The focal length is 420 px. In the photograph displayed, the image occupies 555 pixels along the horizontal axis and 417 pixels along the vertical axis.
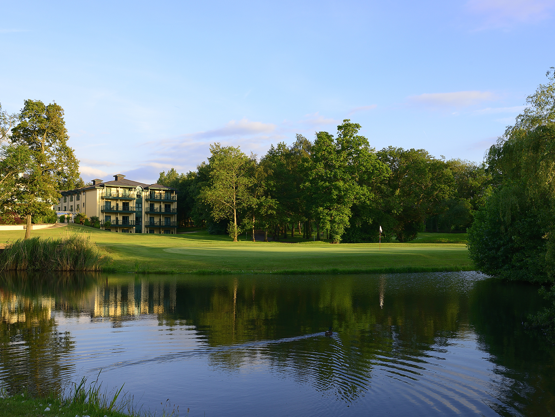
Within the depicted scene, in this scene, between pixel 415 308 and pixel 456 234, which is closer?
pixel 415 308

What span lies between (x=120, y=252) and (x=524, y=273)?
2937 cm

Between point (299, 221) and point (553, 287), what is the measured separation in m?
59.9

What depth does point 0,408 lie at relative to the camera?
6.38 m

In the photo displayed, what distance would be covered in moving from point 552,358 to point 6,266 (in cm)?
3310

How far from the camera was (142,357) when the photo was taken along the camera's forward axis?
1058cm

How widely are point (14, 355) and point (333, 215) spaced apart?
5072 centimetres

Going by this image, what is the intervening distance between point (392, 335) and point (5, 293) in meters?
19.3

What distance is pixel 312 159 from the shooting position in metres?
63.8

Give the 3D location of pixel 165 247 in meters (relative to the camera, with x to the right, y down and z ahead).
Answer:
(-11.51, 4.00, 43.92)

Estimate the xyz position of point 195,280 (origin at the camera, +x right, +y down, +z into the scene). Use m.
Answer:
(-4.97, 4.39, 25.99)

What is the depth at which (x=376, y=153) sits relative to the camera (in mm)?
72458

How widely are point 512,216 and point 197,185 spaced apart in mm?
57796

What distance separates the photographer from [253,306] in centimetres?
1745

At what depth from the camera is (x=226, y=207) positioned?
217 ft

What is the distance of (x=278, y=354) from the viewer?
1074cm

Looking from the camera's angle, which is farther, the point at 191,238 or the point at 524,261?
the point at 191,238

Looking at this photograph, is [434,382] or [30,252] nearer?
[434,382]

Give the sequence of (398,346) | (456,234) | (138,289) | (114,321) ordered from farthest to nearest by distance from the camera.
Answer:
(456,234)
(138,289)
(114,321)
(398,346)

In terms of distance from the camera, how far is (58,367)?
9689 mm

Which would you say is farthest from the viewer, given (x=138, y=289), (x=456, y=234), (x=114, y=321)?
(x=456, y=234)

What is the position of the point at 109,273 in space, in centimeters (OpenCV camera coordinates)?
(-1175, 456, 3006)

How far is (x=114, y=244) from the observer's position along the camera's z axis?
1574 inches
